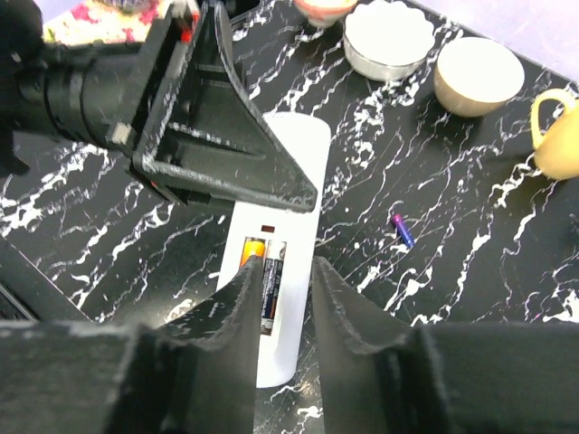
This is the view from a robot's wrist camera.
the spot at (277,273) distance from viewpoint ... 17.0 centimetres
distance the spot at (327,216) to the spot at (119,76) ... 30.1 centimetres
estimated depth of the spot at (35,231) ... 42.6 centimetres
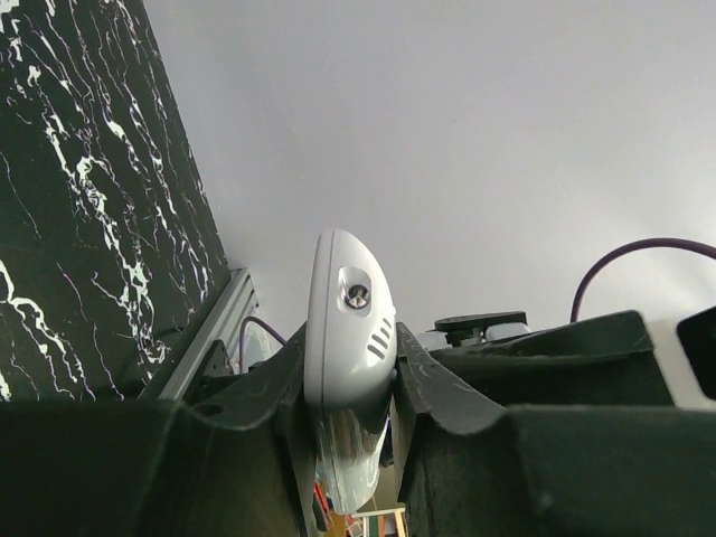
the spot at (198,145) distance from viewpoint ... 68.9 centimetres
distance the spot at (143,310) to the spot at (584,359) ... 40.6 centimetres
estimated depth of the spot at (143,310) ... 44.5 centimetres
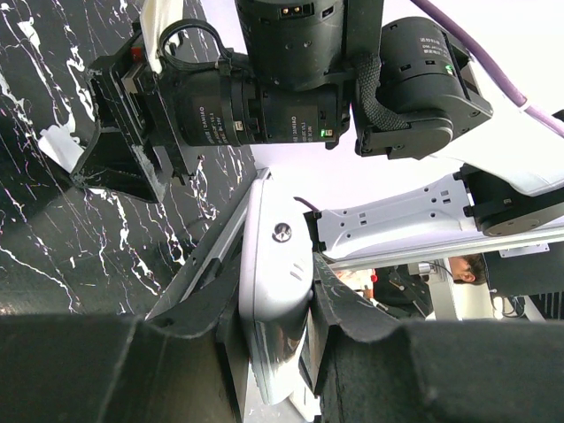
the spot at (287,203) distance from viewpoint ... 10.2 centimetres
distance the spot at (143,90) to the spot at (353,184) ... 66.6 centimetres
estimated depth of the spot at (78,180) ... 26.3 centimetres
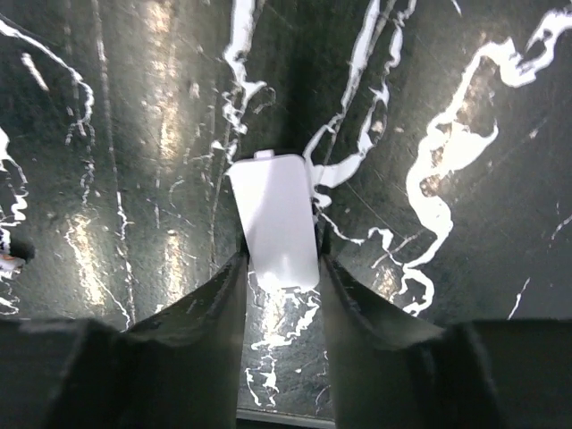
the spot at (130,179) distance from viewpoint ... 13.2 centimetres
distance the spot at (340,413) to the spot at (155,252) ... 10.1 centimetres
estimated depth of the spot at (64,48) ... 10.6 centimetres
